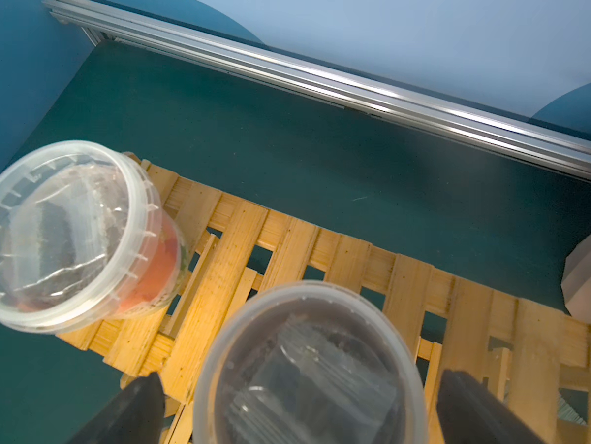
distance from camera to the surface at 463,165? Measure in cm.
49.5
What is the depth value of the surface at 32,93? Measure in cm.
58.2
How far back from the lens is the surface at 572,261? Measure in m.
0.412
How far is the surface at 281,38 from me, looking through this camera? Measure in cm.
48.5
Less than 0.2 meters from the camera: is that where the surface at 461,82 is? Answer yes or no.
no
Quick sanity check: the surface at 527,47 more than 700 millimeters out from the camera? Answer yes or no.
no
